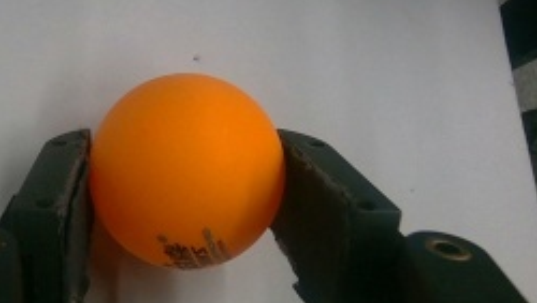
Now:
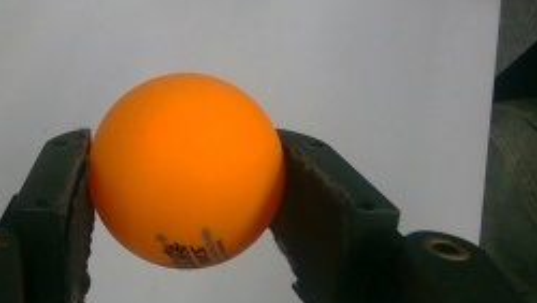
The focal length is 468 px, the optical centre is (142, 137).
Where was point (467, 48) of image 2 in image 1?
[496, 193]
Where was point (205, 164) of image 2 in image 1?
moved
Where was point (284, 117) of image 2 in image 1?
out of view
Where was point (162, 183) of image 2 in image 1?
moved
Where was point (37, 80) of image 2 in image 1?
out of view
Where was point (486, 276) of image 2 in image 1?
on the gripper
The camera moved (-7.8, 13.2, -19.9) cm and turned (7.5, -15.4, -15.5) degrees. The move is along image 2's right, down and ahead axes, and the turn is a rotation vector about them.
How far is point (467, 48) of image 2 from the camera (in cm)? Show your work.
In image 1: (496, 193)
Lens distortion: small
Without the rotation = (496, 193) rotated by (-7.5, 15.4, 15.5) degrees = (724, 433)
Disparity in y = 433 - 48 = 385 px
Pixels from centre = 433 - 137 = 296 px
Depth = (focal length × move down - pixels from centre × move ahead) / disparity = (468 × 13.2 - 296 × (-19.9)) / 385 = (6177.6 - (-5890.4)) / 385 = 12068 / 385 = 31.3 cm
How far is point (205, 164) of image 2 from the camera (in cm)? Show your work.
In image 1: it moved, so can't triangulate
Depth ≈ 7.2 cm
